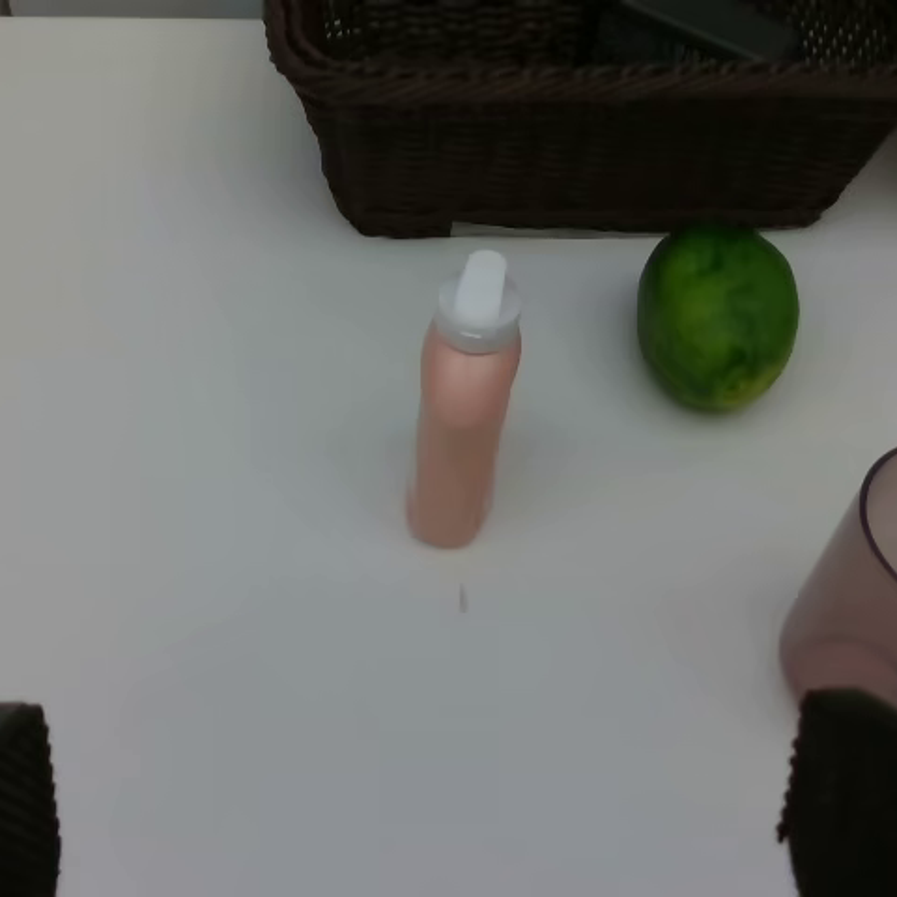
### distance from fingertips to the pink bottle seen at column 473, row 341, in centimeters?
~24 centimeters

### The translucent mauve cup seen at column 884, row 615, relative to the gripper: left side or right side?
Right

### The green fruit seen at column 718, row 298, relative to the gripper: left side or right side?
Right

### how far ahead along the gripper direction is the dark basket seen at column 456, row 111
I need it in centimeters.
~38 centimeters

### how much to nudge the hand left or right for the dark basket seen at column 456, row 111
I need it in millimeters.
26 millimeters right

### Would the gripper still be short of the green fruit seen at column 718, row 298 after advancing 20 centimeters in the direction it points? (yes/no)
Yes

